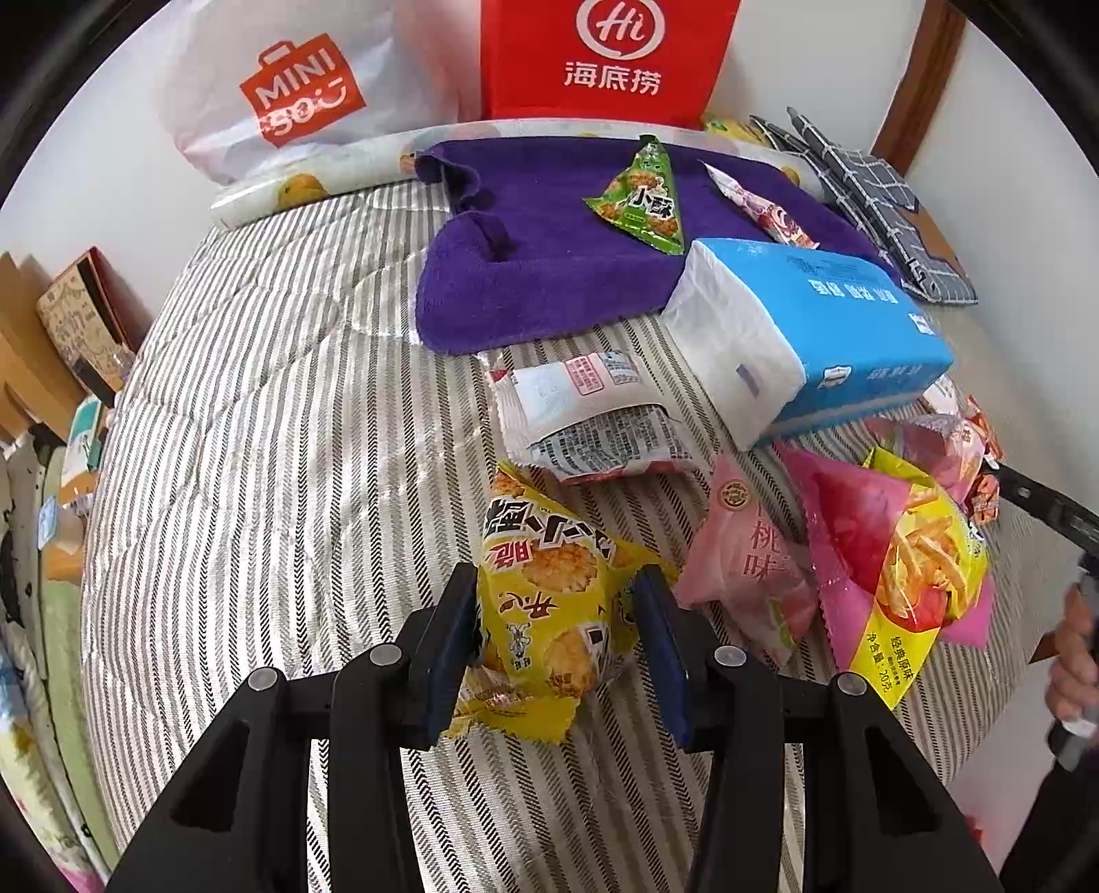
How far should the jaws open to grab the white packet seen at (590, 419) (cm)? 6.3 cm
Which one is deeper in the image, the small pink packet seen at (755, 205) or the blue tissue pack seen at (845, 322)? The small pink packet
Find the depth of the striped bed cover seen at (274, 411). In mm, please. 165 mm
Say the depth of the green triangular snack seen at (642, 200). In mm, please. 228 mm
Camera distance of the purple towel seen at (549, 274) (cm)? 17.0 cm
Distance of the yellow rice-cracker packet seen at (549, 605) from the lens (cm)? 9.5 cm
